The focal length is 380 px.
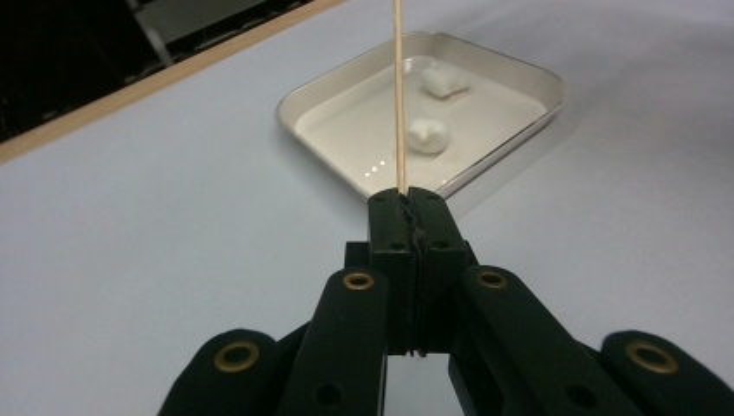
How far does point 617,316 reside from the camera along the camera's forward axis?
0.153m

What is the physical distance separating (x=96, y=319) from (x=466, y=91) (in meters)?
0.267

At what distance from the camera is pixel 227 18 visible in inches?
63.32

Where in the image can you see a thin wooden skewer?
(399, 85)

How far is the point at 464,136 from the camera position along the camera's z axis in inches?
9.32

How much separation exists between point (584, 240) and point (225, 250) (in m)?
0.187

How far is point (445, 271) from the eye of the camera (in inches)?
3.08

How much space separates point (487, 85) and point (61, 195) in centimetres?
32.3

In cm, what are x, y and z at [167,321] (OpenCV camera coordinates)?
(-10.1, 5.7, 18.8)

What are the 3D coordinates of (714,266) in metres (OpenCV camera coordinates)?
(0.148, 0.025, 0.159)

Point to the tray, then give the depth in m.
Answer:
(298, 106), 0.278 m

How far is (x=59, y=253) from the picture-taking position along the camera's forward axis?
235 millimetres

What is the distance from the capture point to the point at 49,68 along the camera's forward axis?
1.399m

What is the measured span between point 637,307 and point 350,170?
16.0 cm

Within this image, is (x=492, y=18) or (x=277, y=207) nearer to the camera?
(x=277, y=207)

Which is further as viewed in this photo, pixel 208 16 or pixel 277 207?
pixel 208 16

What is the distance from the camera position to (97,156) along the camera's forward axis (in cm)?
30.3

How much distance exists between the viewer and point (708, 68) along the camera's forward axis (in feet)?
0.796
